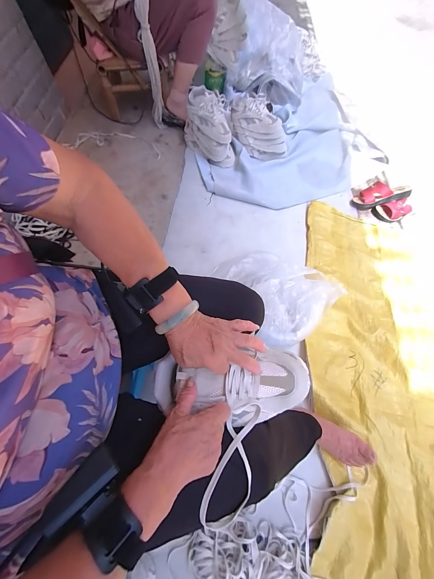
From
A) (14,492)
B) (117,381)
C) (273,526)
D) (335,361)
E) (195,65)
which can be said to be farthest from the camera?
(195,65)

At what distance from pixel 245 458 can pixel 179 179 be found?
3.330ft

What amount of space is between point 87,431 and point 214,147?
1081 millimetres

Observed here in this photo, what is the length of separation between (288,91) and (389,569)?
177.9 centimetres

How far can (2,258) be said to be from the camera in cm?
20.4

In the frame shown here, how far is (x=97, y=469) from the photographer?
0.258 metres

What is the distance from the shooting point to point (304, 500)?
25.47 inches

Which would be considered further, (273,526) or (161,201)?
(161,201)

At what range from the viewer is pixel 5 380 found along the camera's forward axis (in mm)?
189

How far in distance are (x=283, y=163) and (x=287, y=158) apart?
0.036m

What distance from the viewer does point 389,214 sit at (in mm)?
1026

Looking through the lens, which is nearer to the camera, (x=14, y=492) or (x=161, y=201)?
(x=14, y=492)

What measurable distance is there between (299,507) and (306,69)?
2.098 metres

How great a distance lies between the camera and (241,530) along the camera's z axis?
59.9cm

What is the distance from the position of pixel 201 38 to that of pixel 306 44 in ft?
3.896

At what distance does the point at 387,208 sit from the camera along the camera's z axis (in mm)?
1025

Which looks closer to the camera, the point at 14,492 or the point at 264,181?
the point at 14,492

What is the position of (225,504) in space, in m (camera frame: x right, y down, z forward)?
(0.012, 0.280, 0.343)

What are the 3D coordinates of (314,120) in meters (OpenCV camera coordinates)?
(0.498, -0.866, 1.197)

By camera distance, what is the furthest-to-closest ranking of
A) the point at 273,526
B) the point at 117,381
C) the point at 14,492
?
the point at 273,526
the point at 117,381
the point at 14,492

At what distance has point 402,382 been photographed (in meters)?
0.773

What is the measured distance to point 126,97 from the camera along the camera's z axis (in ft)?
4.008

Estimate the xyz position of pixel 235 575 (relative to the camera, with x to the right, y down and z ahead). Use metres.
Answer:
(0.040, 0.587, 0.545)
